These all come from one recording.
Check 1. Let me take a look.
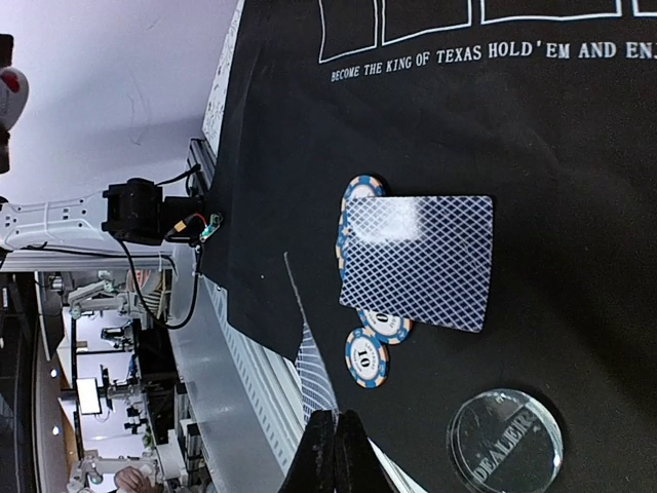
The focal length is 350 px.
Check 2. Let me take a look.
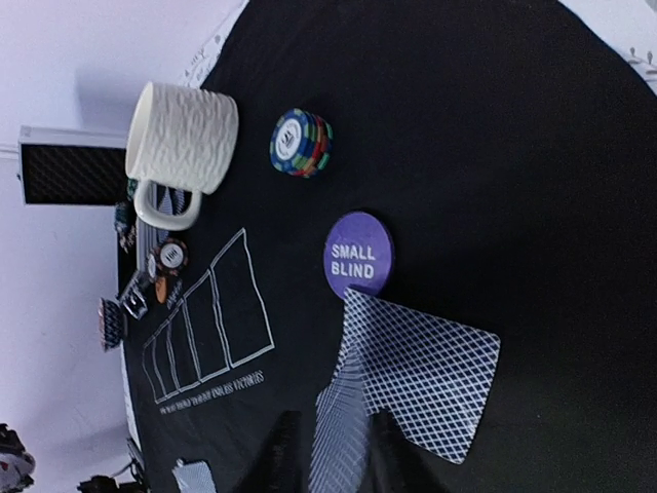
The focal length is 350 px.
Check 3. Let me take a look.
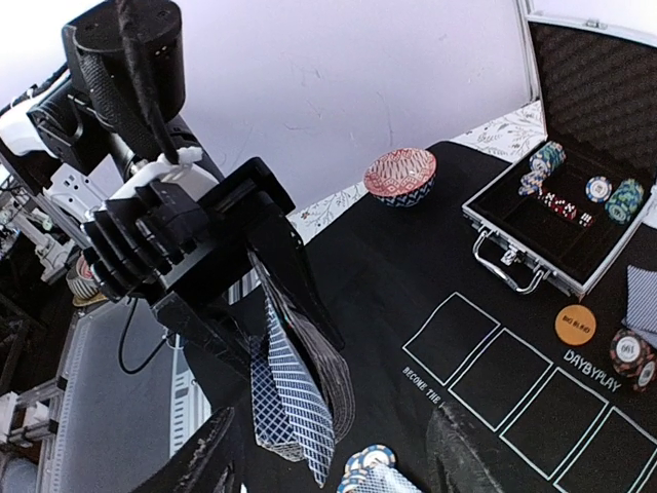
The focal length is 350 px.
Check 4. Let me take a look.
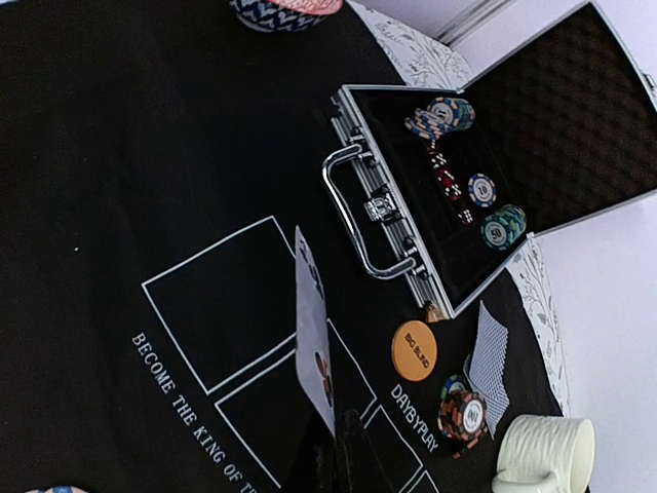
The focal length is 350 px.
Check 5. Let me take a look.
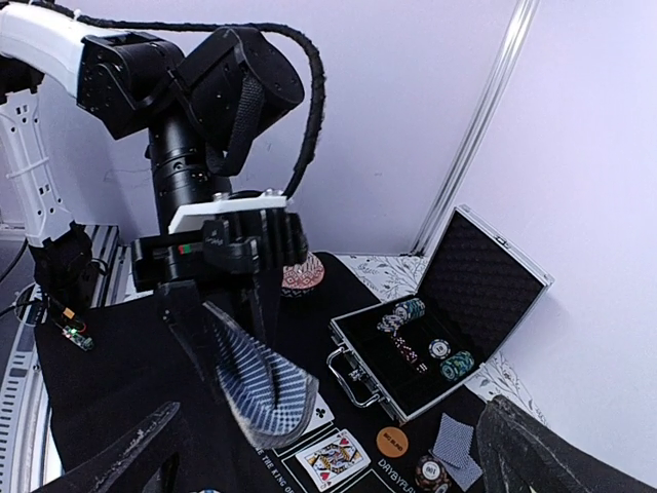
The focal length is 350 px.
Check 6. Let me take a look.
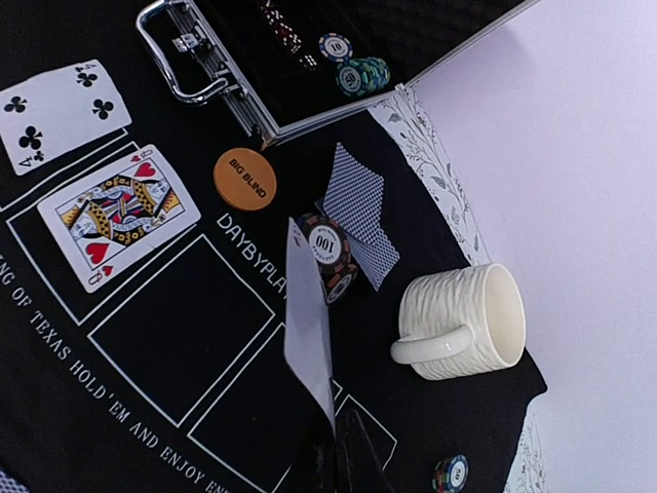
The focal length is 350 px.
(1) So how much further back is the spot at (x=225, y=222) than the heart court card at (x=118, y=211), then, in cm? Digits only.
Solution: 4.7
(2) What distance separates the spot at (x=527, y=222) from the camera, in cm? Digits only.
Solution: 41.1
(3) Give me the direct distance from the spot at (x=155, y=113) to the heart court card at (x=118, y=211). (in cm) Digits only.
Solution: 7.7
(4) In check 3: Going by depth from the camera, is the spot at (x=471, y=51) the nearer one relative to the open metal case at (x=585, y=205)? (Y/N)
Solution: N.
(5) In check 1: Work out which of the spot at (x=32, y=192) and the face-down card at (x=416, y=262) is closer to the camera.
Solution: face-down card at (x=416, y=262)
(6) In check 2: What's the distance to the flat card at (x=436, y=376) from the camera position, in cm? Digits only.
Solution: 13.9
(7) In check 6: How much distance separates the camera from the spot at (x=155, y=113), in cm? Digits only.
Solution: 20.6
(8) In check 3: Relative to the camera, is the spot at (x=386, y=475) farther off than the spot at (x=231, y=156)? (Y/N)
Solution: N.
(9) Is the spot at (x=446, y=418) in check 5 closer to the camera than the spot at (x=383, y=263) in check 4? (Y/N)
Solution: N.
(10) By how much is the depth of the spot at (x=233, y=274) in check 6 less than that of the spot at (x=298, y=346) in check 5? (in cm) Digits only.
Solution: 32.1
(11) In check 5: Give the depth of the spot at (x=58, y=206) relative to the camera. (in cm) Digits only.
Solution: 35.2
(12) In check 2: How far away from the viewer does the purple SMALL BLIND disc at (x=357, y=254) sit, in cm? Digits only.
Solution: 17.8
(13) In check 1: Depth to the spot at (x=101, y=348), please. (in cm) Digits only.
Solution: 325.5
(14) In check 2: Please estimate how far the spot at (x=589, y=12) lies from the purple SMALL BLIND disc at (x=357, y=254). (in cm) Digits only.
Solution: 16.0
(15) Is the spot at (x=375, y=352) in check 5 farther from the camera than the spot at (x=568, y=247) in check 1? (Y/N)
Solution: Y.
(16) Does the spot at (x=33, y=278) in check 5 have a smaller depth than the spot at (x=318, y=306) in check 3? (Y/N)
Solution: N.
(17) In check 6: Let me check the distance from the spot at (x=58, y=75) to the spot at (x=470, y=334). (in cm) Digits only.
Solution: 33.9
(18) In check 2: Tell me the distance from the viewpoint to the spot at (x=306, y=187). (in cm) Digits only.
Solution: 21.7
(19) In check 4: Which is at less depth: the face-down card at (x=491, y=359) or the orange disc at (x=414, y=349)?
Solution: orange disc
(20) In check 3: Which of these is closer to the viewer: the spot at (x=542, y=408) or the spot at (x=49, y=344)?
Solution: spot at (x=542, y=408)
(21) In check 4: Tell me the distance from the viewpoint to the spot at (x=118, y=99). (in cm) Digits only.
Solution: 18.5
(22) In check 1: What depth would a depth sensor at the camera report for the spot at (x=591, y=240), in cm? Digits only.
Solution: 10.7
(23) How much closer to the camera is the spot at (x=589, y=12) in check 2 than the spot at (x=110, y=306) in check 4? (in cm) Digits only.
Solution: 6.3
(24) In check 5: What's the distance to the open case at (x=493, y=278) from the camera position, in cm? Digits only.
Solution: 52.5
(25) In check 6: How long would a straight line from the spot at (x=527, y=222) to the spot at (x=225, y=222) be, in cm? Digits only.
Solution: 37.9
